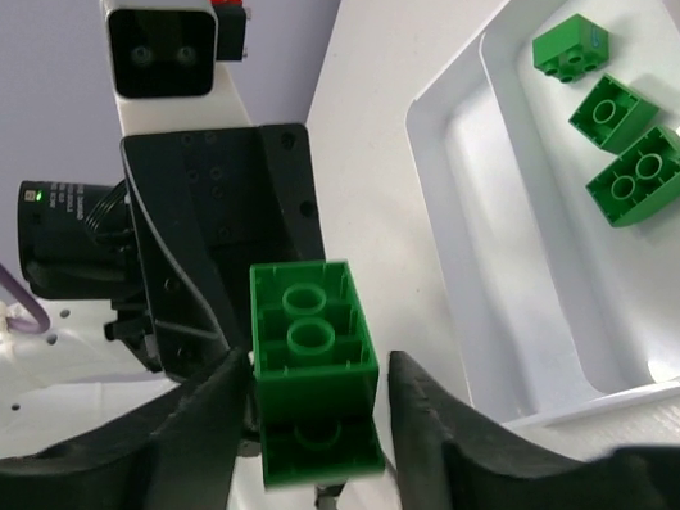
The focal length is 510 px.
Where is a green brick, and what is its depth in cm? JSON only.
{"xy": [571, 49], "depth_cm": 29.9}
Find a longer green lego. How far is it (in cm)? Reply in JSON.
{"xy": [314, 356], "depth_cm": 13.3}
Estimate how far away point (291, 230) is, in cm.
20.6
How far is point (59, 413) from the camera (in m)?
0.43
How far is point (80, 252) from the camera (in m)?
0.27
